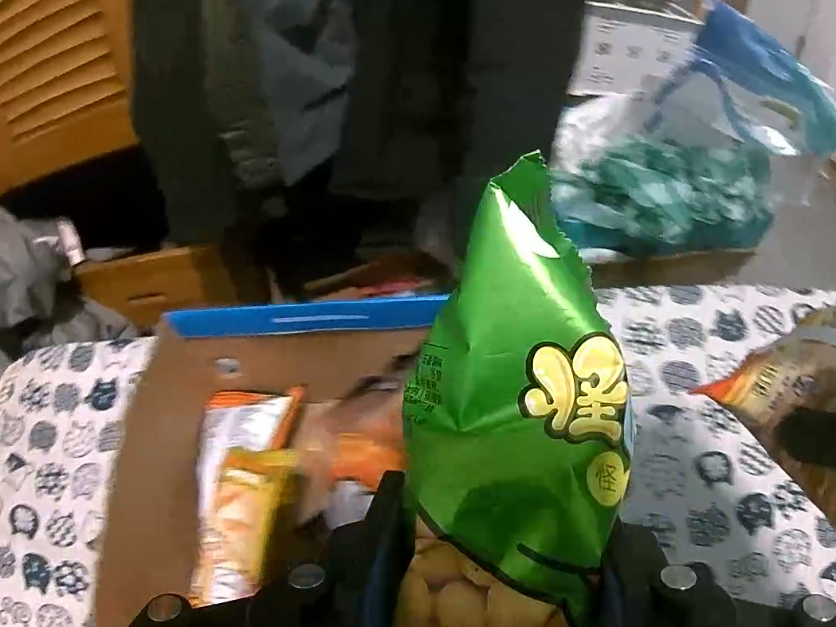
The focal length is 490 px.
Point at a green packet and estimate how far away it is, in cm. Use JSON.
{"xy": [516, 397], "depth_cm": 9.1}
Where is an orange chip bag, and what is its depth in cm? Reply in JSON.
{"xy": [830, 364], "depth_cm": 13.2}
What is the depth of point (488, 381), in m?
0.093
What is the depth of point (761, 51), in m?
0.385
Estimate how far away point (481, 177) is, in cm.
46.5
